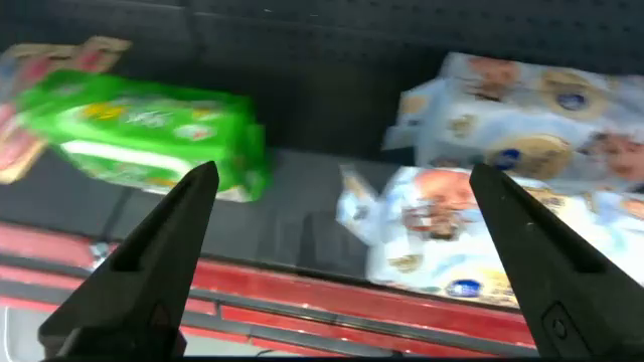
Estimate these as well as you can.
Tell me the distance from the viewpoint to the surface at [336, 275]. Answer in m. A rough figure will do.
0.31 metres.
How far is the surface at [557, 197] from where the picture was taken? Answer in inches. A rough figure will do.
9 inches.
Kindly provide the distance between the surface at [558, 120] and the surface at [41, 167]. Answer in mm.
517 millimetres.
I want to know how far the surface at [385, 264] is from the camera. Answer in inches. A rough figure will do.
10 inches.
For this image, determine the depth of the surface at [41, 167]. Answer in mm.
361 millimetres.
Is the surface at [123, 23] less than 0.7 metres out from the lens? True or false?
True.
